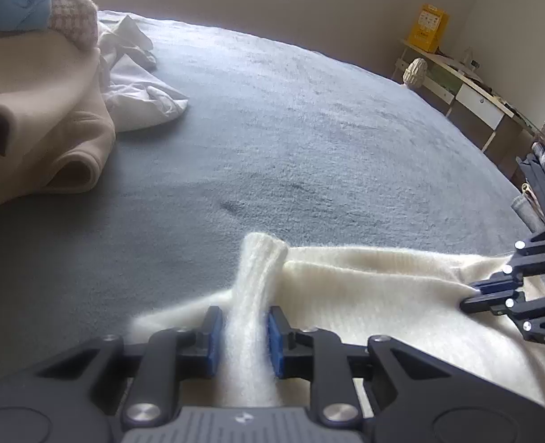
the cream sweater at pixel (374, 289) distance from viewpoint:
21.6 centimetres
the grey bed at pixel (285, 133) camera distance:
39.0 centimetres
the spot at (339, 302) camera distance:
20.1 centimetres
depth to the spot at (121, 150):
26.5 centimetres
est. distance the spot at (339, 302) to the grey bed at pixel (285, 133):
24.6 centimetres
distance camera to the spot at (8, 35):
19.3 centimetres
